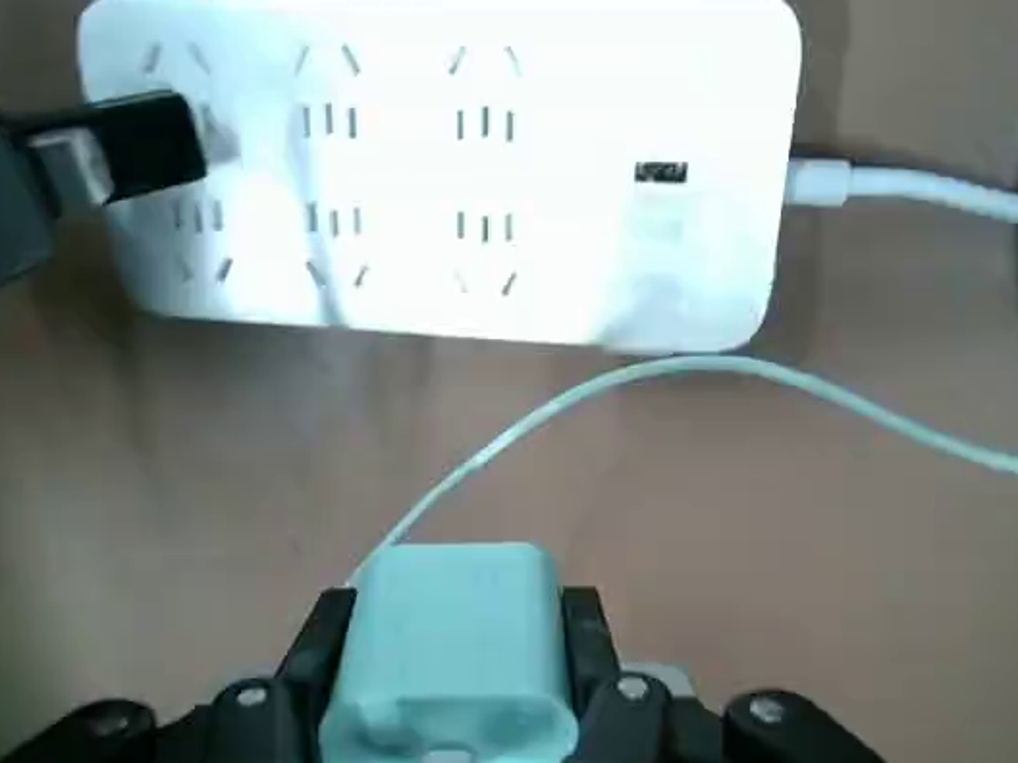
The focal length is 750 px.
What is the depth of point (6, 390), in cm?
26.9
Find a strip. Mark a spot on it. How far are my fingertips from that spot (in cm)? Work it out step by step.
Where the fingertips would meet: pixel (464, 619), depth ≈ 15.6 cm
Strip: pixel (560, 68), depth ≈ 17.6 cm
Forward = object depth - fingertip depth = 17.6 - 15.6 = 2.0 cm
Right of the fingertips ≈ 2.1 cm
Down from the fingertips ≈ -12.3 cm
Distance = √(forward² + right² + down²) = √(2.0² + 2.1² + (-12.3)²) = 12.6 cm
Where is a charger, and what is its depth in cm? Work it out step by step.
Pixel: (446, 652)
Edges: (334, 680), (569, 680)
Span in pixels = 569 - 334 = 235 px
True span ≈ 3.8 cm
Depth = focal length · true span / span in pixels = 750 · 3.8 / 235 = 12.1 cm
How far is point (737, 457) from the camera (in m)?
0.234
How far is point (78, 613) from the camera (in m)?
0.303
